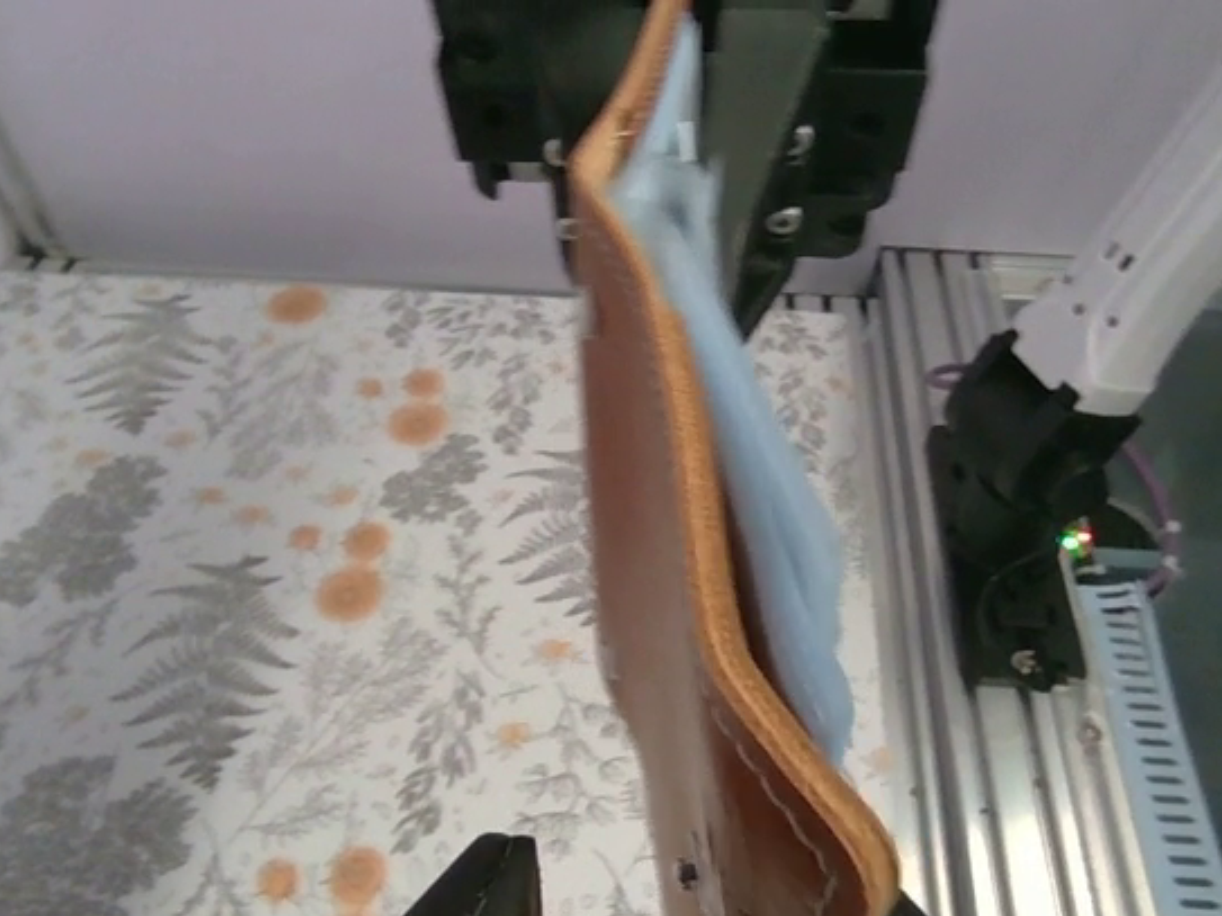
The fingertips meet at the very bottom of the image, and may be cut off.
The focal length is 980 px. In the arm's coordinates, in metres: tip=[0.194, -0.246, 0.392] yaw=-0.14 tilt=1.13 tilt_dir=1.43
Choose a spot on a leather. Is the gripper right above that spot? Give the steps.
Leather: pixel (782, 901)
Going straight down, the gripper lands at: (668, 889)
Offset right in the picture ≈ 0.007 m
Offset up in the picture ≈ -0.009 m
Picture right, in the arm's axes = (cos(yaw), sin(yaw)) = (cos(-0.14), sin(-0.14)) = (0.990, -0.140)
Picture up, in the arm's axes = (-sin(yaw), cos(yaw)) = (0.140, 0.990)
Move = offset right · picture right + offset up · picture up = 0.007 · (0.990, -0.140) + (-0.009) · (0.140, 0.990) = (0.006, -0.010) m
Goal = tip + move = (0.194, -0.246) + (0.006, -0.010) = (0.200, -0.256) m
Length of the move = √(0.006² + (-0.010)²) = 0.012 m
Lined up (within 0.02 m)? 0.012 < 0.02, so yes
